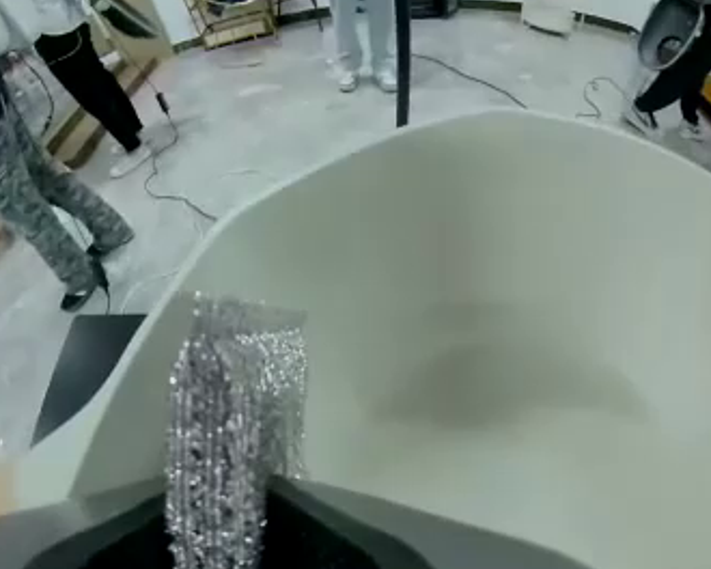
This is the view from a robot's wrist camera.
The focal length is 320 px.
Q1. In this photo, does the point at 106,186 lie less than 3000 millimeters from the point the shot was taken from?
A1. yes

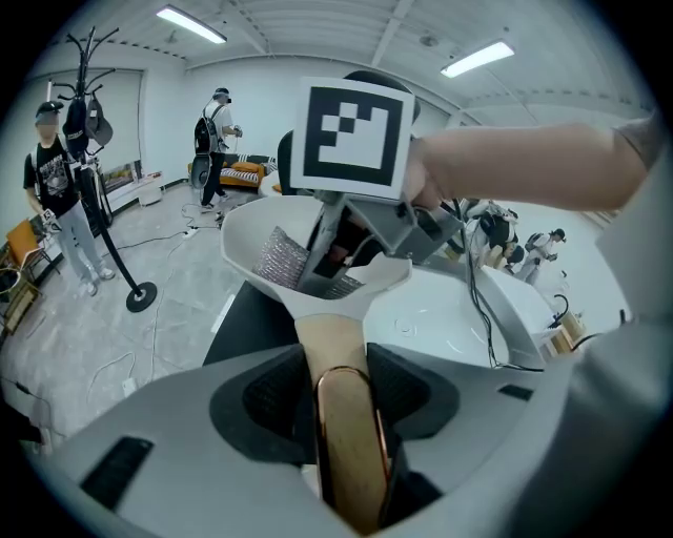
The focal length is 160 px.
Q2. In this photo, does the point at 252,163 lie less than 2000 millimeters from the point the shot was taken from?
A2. no

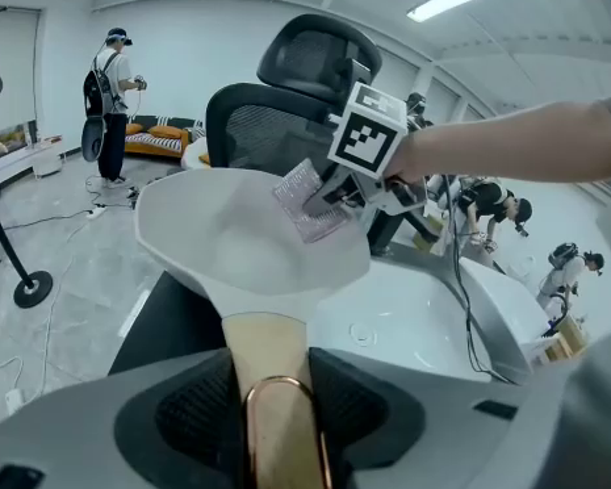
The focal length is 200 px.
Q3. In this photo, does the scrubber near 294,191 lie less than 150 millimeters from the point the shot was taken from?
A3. no

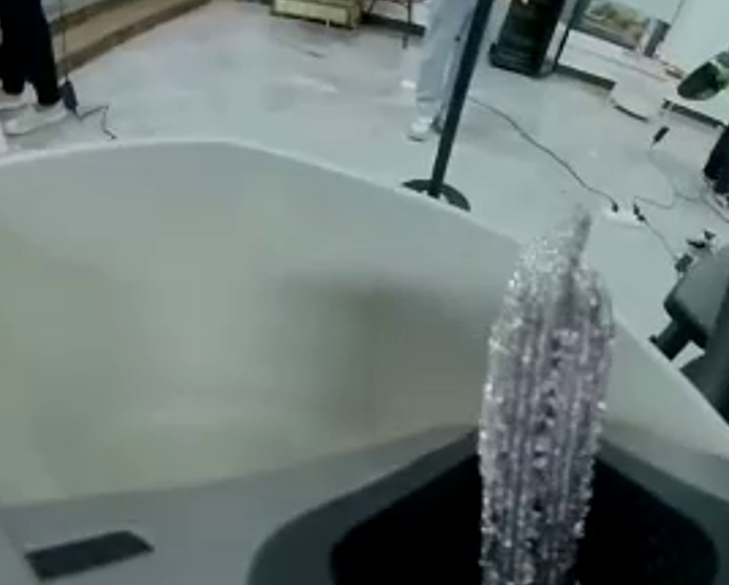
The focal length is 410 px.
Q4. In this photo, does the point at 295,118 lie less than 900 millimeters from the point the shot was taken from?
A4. no

